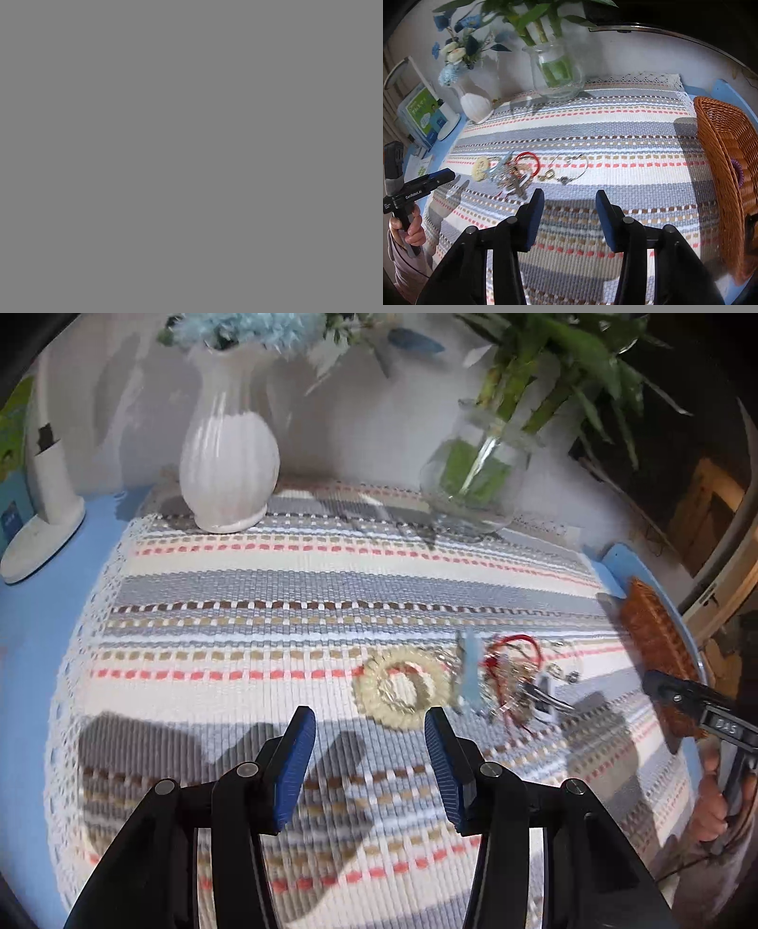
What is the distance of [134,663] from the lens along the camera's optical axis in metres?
0.146

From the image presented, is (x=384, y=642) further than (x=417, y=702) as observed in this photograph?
Yes

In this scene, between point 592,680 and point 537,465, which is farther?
point 537,465

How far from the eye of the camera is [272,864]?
4.30 inches

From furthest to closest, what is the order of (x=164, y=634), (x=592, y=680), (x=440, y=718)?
(x=592, y=680) → (x=164, y=634) → (x=440, y=718)

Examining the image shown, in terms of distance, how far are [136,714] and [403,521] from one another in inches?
12.40

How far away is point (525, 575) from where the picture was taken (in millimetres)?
329

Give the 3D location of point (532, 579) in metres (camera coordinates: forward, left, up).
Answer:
(0.329, -0.203, 0.073)

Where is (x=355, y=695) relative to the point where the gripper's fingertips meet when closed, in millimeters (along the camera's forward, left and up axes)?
(50, 10, -2)

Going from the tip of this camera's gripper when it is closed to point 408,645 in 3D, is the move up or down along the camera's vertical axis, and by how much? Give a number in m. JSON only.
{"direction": "up", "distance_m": 0.028}

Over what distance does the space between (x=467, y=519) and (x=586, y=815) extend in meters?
0.328

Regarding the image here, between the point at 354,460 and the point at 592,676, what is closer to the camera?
the point at 592,676

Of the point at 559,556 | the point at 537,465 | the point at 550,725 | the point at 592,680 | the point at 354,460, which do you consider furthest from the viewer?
the point at 559,556

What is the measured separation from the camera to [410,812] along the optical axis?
0.474ft

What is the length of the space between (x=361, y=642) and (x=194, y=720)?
4.81 inches

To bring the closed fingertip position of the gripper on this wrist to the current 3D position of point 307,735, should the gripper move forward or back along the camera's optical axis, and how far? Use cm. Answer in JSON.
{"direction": "back", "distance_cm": 2.2}

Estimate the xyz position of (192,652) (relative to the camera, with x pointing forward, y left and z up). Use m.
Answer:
(0.165, 0.118, -0.010)

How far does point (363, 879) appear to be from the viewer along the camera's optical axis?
11.5 cm

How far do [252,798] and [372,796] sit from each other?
9.5 centimetres

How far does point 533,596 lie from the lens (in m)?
0.307

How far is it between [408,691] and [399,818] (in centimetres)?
8.3

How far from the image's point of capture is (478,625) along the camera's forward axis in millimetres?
248

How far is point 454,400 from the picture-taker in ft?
0.868

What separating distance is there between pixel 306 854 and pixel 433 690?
0.433ft

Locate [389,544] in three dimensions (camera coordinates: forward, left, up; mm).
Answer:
(282, -15, 92)

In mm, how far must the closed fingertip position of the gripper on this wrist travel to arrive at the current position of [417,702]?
65

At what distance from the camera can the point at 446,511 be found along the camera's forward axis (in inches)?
12.21
